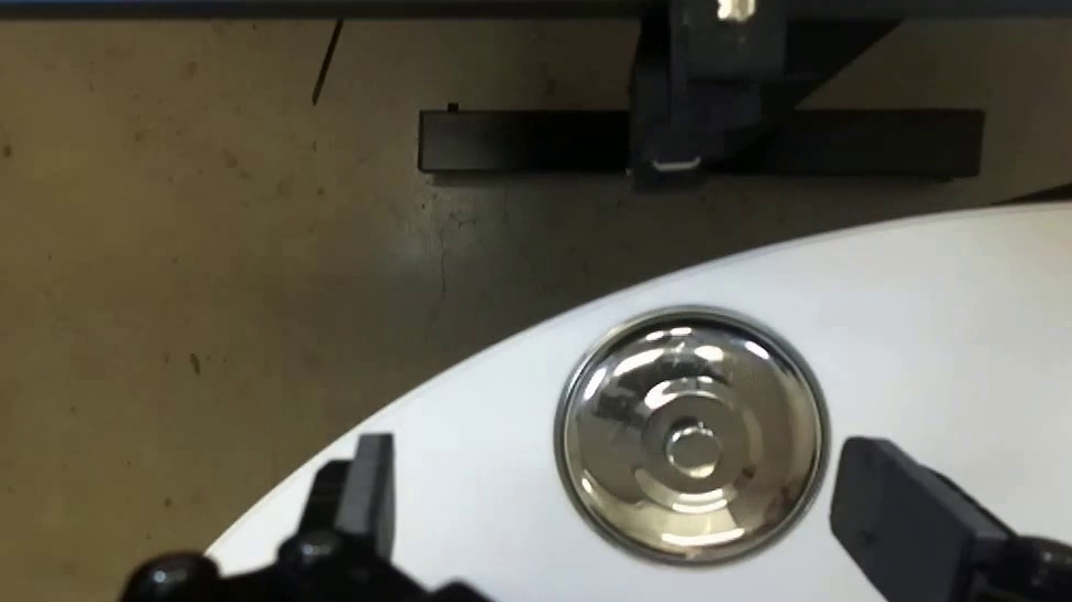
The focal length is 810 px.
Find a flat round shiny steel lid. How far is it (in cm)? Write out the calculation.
Location: (637, 471)
Edge pixels: (558, 425), (823, 455)
Size in the image = sqrt((823 - 558)**2 + (455 - 425)**2) = 267 px
Actual size ~ 8.9 cm
Depth = focal length * actual size / size in the image = 810 * 8.9 / 267 = 27.0 cm
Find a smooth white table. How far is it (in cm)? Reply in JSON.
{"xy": [990, 338], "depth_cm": 26.8}
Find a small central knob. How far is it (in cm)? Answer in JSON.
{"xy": [693, 450], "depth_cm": 27.9}
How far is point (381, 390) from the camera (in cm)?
108.7
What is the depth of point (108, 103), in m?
1.088
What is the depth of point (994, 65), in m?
0.948
